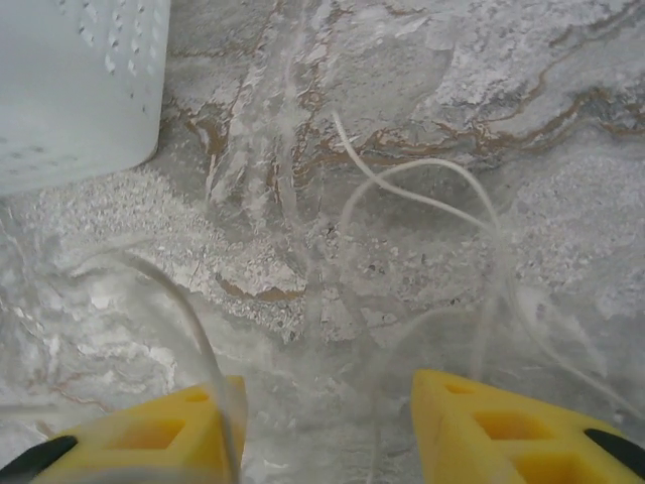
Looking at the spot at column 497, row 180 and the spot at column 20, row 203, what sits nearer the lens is the spot at column 497, row 180.
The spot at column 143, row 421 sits 7.1 centimeters from the camera.
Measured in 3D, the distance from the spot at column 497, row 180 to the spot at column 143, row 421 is 12.8 centimeters.
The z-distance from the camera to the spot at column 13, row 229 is 20.8 centimeters.
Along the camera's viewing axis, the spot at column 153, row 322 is 16.6 centimeters out.
